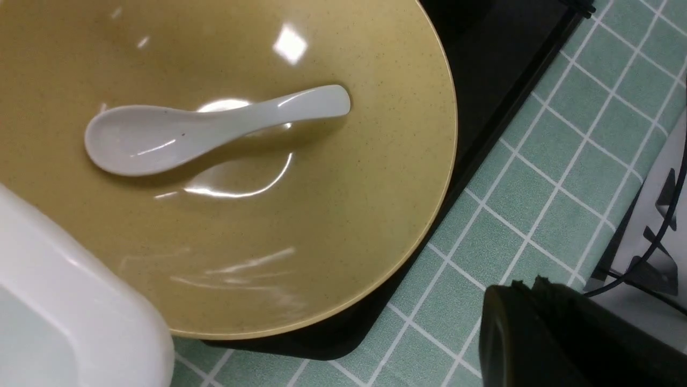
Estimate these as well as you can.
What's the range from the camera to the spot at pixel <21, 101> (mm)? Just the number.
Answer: 221
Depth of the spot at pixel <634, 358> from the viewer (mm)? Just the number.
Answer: 86
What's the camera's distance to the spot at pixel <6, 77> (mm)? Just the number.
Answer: 215
